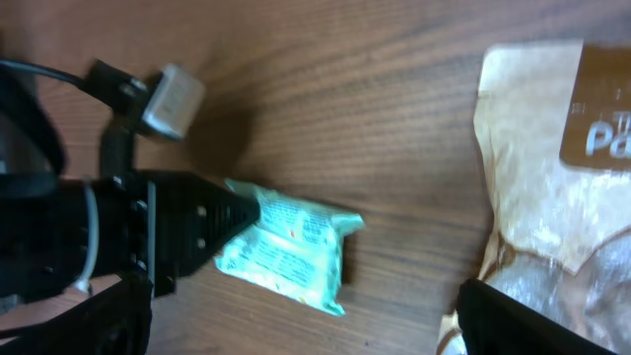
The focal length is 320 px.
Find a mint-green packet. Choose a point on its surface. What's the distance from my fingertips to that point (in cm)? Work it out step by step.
Where the fingertips would meet: at (312, 293), depth ≈ 9.5 cm
Mint-green packet: at (283, 255), depth ≈ 25.0 cm
Forward = object depth - fingertip depth = 25.0 - 9.5 = 15.5 cm
Right of the fingertips ≈ -2.3 cm
Down from the fingertips ≈ 2.8 cm
Total distance = √(forward² + right² + down²) = √(15.5² + (-2.3)² + 2.8²) = 15.9 cm
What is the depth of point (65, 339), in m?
0.063
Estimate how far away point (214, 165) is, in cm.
30.0
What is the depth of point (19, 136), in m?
0.148
